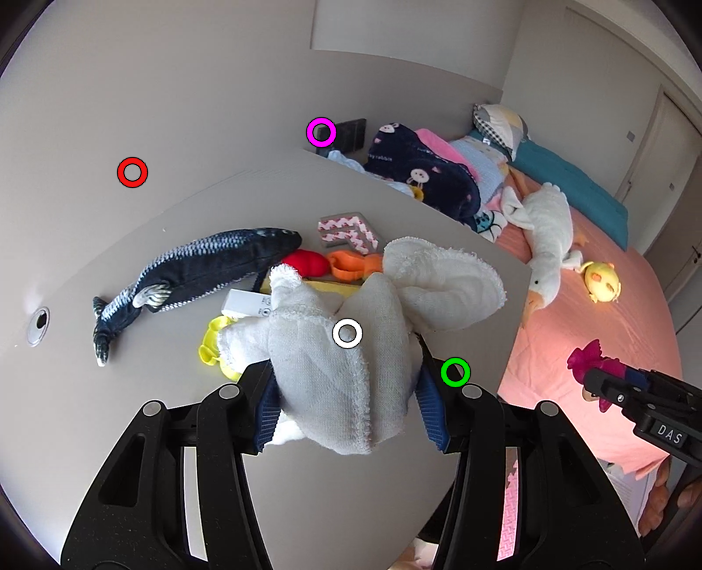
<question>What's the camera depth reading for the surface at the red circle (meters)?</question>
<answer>0.261</answer>
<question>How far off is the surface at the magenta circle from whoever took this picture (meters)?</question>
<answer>0.527</answer>
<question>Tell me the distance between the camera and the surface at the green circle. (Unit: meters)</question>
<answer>0.089</answer>
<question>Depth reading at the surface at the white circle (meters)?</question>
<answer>0.084</answer>
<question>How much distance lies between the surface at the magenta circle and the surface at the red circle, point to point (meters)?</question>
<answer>0.396</answer>
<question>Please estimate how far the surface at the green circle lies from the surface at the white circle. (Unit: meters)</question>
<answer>0.043</answer>
